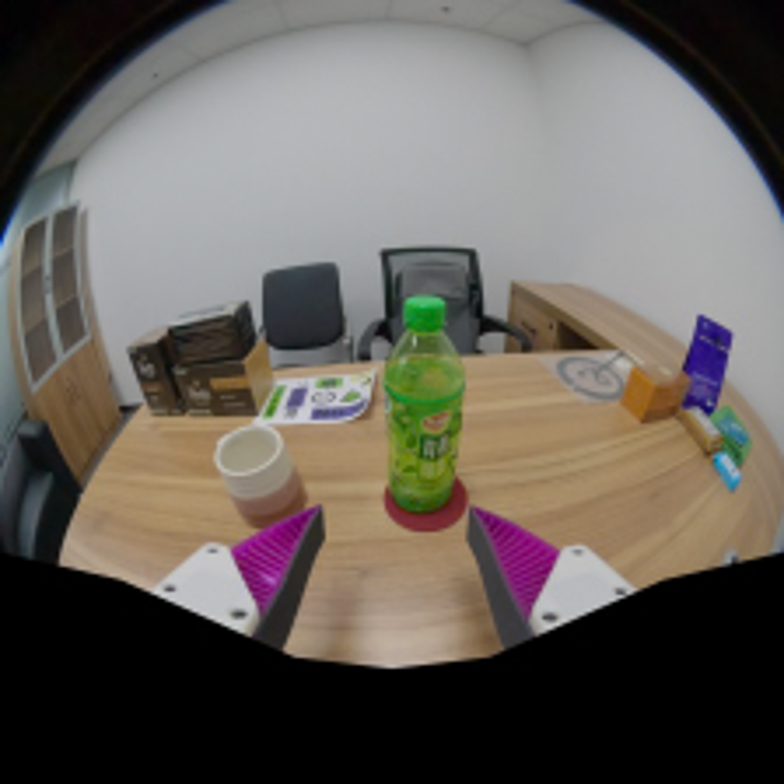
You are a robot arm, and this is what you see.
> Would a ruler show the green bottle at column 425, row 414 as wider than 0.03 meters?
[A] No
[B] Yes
B
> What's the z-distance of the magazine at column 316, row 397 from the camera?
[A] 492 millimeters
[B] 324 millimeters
A
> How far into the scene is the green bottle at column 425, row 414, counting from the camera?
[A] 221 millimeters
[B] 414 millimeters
A
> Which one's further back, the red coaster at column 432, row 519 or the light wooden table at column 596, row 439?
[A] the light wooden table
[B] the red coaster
A
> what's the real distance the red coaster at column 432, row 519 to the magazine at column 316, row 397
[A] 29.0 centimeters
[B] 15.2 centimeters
A
